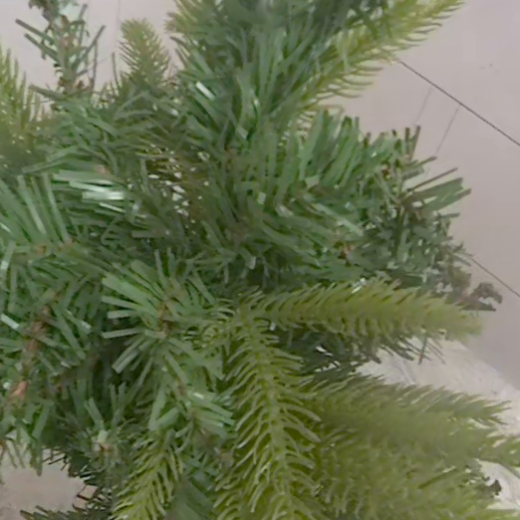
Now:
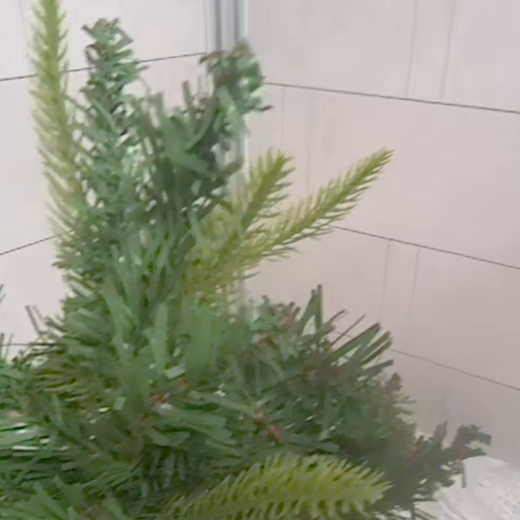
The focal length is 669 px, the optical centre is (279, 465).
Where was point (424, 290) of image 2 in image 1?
[448, 153]
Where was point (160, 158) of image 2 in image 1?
out of view
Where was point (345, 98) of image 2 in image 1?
out of view
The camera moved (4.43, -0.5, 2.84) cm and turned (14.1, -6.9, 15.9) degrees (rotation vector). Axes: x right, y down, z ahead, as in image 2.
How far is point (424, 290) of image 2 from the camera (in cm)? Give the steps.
Match in image 1: (448, 153)
Lens distortion: small, but non-square pixels can throw off triangulation
Depth by eye ≈ 75.5 cm
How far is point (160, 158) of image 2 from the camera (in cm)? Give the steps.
Match in image 1: out of view, so can't triangulate
Depth by eye ≈ 17.7 cm
